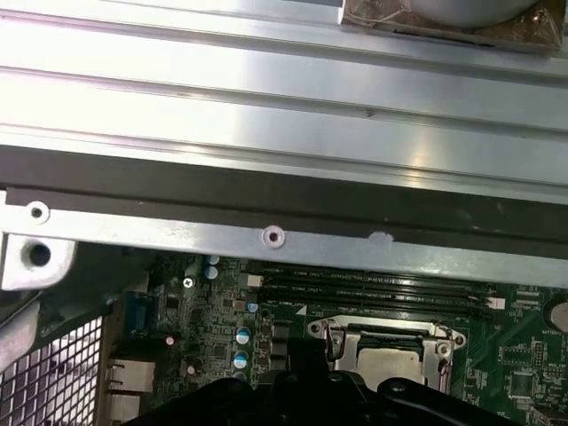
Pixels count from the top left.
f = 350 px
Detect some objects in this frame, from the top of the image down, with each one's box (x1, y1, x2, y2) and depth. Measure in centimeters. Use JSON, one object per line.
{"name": "brown plastic-wrapped box", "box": [339, 0, 566, 54], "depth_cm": 24.8}
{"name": "green computer motherboard", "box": [132, 254, 568, 425], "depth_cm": 22.1}

